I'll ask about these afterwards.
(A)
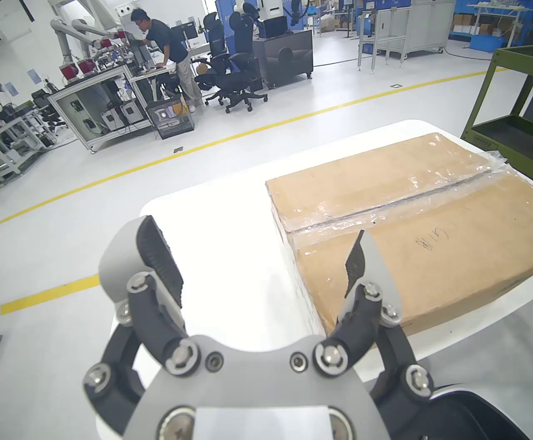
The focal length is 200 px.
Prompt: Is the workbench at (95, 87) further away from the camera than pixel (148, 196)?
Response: Yes

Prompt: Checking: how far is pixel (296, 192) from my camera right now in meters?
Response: Roughly 0.28 metres

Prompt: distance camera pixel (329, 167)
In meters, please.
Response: Roughly 0.30 metres

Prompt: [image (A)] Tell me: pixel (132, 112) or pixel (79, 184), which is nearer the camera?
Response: Pixel (79, 184)

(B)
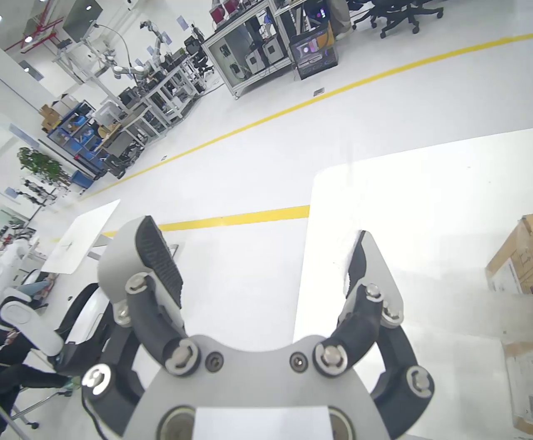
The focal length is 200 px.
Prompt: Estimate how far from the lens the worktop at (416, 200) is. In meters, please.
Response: Roughly 0.42 metres

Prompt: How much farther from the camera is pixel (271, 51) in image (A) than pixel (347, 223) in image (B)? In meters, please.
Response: 2.64 metres

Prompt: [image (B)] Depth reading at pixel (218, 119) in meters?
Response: Roughly 3.36 metres

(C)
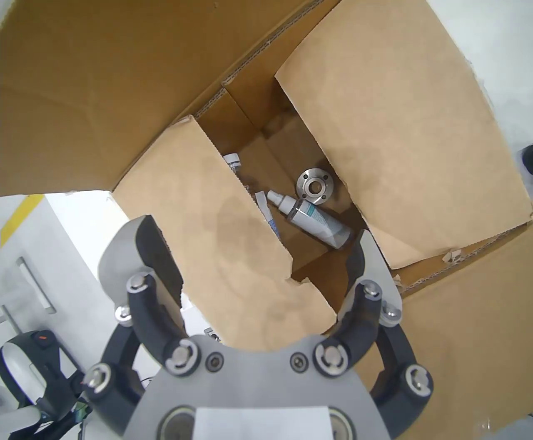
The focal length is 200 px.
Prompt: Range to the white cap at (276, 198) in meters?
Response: Roughly 0.30 metres

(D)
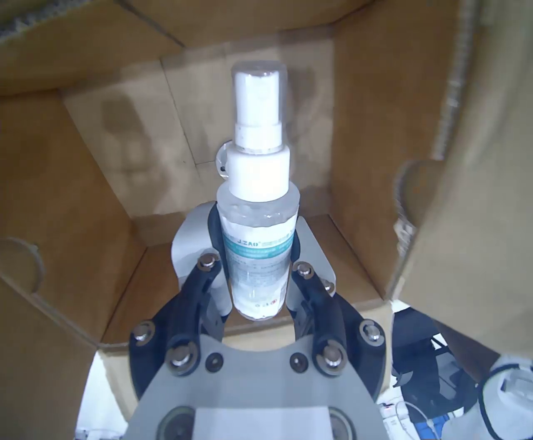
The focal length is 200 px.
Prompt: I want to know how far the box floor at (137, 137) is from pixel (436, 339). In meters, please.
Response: Roughly 1.88 metres

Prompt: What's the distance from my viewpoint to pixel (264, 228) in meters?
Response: Roughly 0.09 metres

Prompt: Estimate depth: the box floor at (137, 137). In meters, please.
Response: Roughly 0.23 metres

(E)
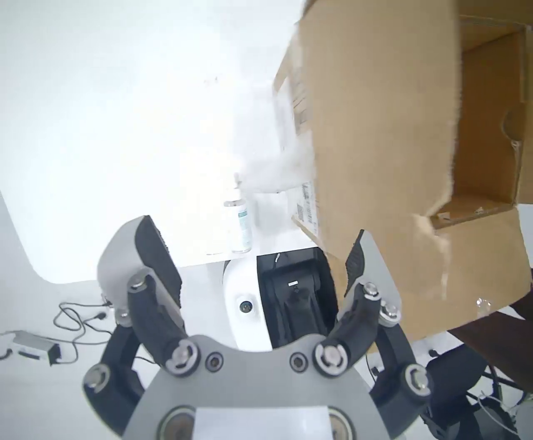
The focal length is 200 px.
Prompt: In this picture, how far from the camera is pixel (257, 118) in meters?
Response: Roughly 0.33 metres

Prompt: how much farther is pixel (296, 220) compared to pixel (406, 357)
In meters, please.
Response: Roughly 0.28 metres

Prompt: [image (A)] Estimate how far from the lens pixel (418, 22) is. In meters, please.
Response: Roughly 2.95 metres

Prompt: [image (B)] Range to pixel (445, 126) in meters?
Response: Roughly 1.22 metres

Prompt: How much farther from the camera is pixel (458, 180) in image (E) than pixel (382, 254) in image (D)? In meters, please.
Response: 0.16 metres

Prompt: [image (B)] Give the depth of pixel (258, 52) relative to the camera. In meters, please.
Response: Roughly 2.89 metres

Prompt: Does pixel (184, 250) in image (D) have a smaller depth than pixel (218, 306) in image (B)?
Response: Yes

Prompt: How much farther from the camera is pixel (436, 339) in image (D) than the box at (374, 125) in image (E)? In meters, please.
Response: 1.10 metres

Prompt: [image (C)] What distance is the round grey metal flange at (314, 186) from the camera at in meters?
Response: Roughly 0.29 metres

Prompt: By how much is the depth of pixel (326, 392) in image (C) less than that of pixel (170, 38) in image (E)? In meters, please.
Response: 0.24 metres

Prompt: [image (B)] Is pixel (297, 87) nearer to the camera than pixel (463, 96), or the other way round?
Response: Pixel (463, 96)

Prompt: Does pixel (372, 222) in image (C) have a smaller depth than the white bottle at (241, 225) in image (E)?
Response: Yes

